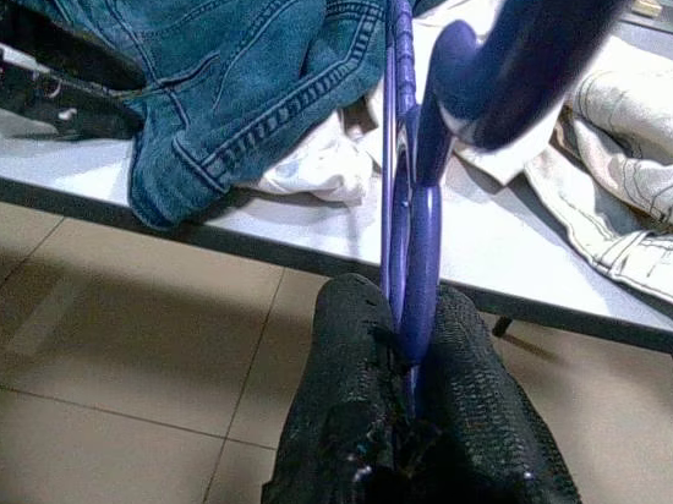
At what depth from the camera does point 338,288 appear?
0.268ft

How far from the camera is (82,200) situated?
224mm

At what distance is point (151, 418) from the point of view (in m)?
0.86

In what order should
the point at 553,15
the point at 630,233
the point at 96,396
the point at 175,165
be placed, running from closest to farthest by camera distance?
the point at 553,15 → the point at 175,165 → the point at 630,233 → the point at 96,396

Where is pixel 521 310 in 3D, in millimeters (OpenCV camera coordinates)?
(92, 29, 241)

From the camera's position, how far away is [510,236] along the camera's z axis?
26.3 cm

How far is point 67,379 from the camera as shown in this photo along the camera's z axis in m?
0.88

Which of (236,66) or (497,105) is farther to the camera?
(236,66)

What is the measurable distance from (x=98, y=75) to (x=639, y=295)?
312 millimetres

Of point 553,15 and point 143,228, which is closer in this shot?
point 553,15

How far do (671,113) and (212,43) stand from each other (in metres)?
0.27

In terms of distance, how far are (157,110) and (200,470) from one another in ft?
2.34

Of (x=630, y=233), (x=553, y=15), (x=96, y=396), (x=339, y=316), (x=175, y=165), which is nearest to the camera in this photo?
(x=553, y=15)

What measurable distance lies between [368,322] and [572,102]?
0.32m

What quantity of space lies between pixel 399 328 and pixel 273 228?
0.17 meters

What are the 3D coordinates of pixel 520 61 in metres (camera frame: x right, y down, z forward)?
(0.017, -0.018, 0.046)

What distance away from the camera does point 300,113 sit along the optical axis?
0.23m

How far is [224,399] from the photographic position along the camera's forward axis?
0.90 m

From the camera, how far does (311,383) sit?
0.06m

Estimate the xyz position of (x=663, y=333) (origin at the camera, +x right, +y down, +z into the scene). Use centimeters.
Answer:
(16.4, 4.1, 24.0)

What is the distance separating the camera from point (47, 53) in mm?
261

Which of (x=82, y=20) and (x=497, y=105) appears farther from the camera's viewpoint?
(x=82, y=20)

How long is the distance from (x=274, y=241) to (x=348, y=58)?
4.32 inches
